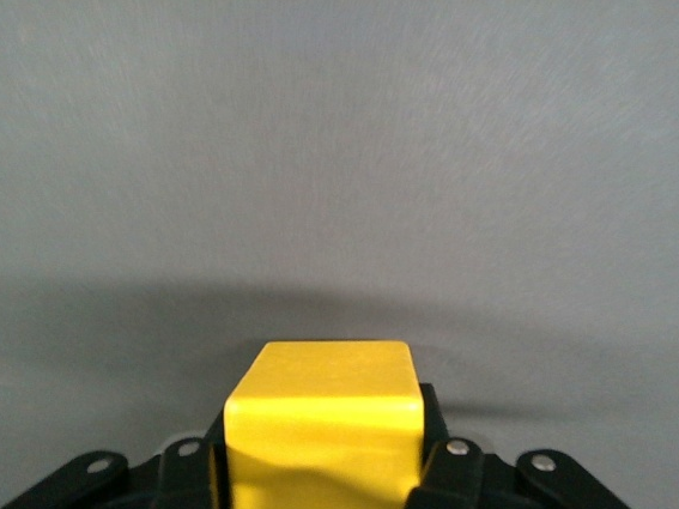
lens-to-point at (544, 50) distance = 6.6 inches
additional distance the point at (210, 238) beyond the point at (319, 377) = 1.9 inches
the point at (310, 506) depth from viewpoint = 4.5 inches
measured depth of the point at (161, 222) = 7.0 inches
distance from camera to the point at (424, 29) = 6.6 inches
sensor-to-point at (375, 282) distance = 7.0 inches
